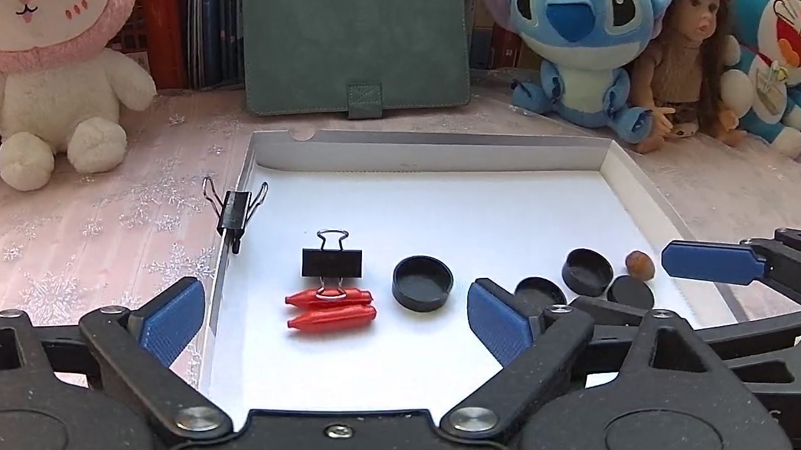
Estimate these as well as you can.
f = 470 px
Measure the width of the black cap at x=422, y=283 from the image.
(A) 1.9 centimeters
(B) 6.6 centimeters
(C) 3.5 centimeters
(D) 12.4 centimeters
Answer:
(C)
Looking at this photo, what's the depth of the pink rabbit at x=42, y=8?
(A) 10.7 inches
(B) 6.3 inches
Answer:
(A)
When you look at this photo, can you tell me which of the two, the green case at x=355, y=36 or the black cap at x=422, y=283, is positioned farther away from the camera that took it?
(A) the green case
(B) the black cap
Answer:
(A)
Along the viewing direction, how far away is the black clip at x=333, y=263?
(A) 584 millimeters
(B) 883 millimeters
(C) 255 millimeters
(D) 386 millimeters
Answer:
(C)
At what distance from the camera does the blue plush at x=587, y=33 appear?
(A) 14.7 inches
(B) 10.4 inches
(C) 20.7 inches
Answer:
(A)
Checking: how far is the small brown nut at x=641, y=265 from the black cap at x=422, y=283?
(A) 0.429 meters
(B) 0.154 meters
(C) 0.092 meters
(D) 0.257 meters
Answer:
(B)
